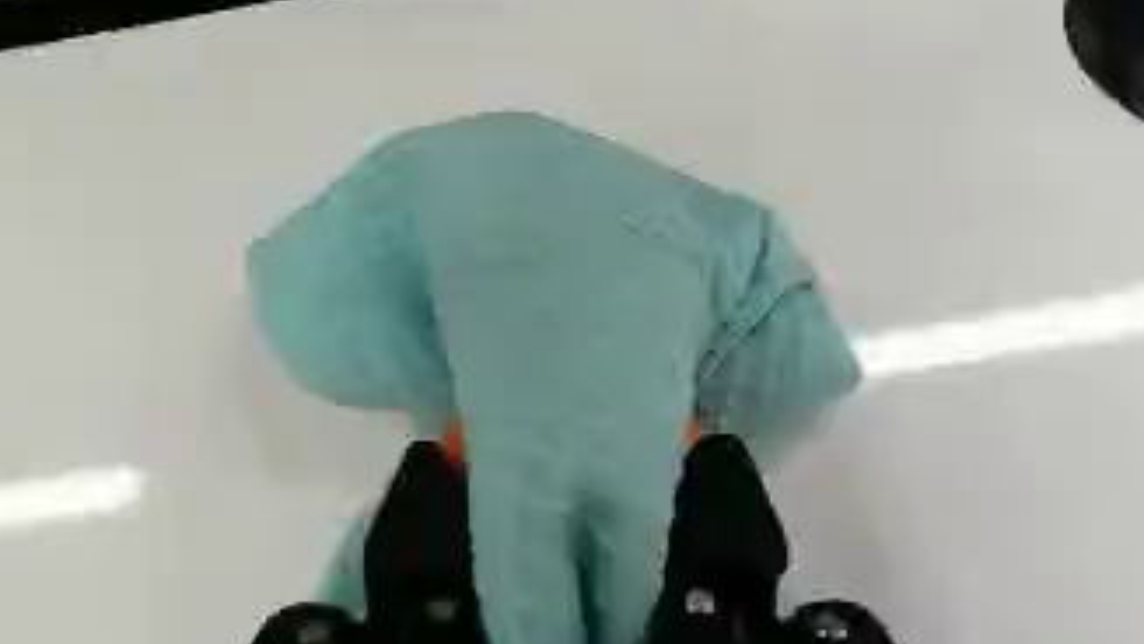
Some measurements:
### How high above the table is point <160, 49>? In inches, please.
0.0 in

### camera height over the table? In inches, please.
7.9 in

